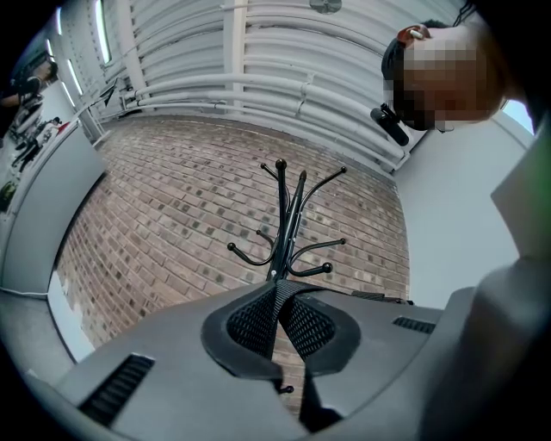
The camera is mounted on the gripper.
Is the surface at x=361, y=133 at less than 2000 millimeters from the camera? yes
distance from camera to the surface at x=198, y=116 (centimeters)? About 111.8 centimeters.
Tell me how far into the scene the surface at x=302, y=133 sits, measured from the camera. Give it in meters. 1.122 meters from the camera.
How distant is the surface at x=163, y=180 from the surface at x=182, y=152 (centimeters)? approx 29.0 centimeters
